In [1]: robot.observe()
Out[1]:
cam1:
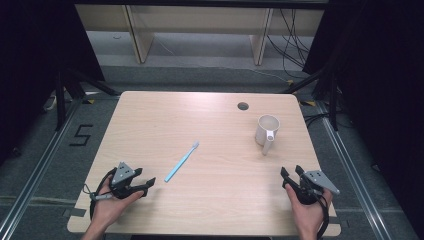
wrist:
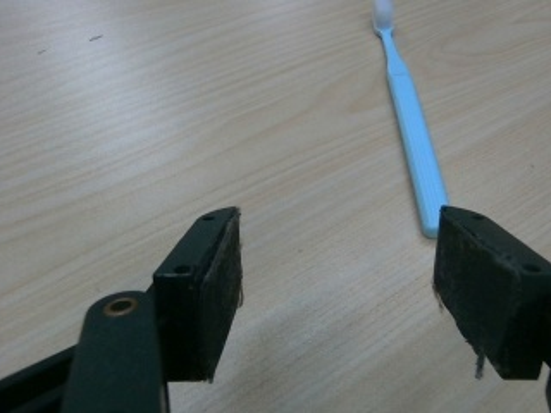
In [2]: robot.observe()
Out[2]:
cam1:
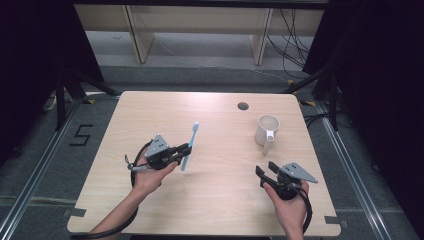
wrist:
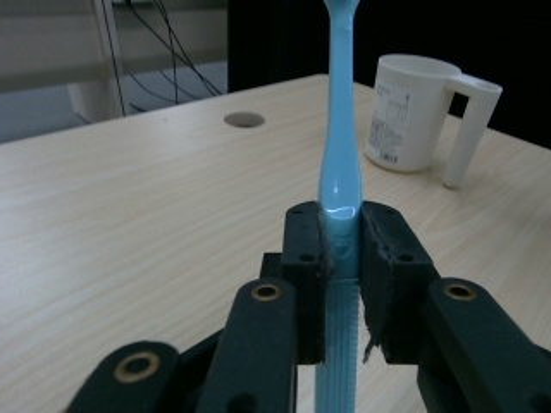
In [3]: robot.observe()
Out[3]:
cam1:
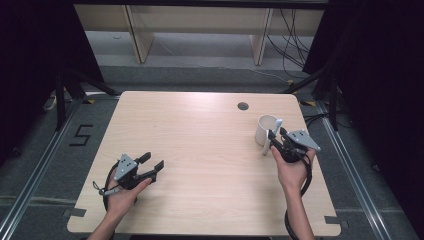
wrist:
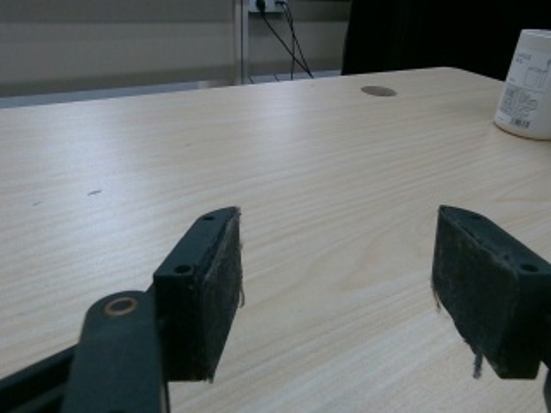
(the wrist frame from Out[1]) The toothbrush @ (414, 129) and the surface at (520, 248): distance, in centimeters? 11.8 cm
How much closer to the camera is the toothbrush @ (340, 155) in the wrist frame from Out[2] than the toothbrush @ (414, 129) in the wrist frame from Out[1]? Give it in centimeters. 9.2 cm
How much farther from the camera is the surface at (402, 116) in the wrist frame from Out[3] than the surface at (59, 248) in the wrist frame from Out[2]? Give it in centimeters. 15.8 cm
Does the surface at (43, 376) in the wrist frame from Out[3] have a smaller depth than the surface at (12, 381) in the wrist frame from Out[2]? yes
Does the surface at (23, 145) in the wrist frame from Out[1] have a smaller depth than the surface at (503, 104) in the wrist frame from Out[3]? yes
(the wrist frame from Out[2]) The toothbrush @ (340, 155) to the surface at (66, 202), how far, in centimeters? 27.7 cm
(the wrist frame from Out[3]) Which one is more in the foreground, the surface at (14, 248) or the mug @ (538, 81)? the surface at (14, 248)
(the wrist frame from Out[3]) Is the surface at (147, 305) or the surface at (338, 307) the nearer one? the surface at (147, 305)
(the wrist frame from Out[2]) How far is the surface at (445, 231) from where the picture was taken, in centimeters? 29.6 cm
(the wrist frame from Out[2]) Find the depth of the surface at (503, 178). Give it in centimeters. 37.8 cm
